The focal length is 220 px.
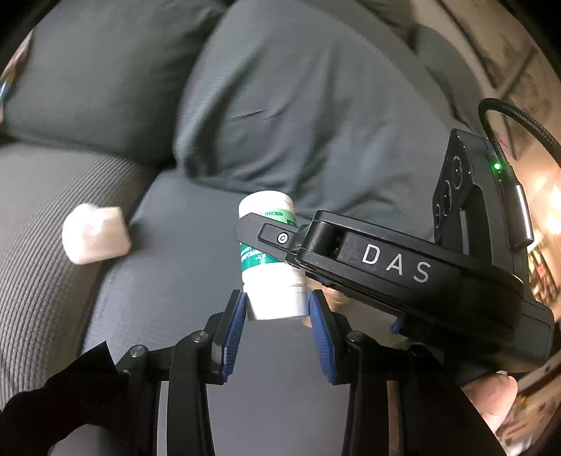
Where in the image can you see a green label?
(270, 260)

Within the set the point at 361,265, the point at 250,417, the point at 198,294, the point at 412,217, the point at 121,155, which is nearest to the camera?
the point at 361,265

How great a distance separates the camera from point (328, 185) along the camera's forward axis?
0.368 meters

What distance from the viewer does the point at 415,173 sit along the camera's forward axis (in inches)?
14.00

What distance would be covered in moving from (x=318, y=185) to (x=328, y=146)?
0.073 m

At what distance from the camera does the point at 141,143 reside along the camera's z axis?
0.275 meters

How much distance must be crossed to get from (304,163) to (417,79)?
36.8cm

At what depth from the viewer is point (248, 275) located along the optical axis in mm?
119

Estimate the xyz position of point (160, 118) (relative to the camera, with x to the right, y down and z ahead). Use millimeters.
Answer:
(-182, -183, 261)

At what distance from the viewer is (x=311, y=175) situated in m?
0.356

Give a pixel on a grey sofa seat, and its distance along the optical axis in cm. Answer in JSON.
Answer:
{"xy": [182, 253], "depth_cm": 24.0}

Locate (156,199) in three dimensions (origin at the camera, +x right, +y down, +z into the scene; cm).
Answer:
(-17.3, -5.4, 27.1)

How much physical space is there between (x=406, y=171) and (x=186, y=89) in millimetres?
412

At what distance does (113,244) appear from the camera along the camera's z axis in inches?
7.03

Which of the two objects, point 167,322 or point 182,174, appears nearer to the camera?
point 167,322

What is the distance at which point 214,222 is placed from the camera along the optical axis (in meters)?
0.296

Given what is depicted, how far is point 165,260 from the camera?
22.2 cm

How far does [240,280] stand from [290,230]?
6.85 inches

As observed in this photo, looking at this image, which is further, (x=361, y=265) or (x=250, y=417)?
(x=250, y=417)
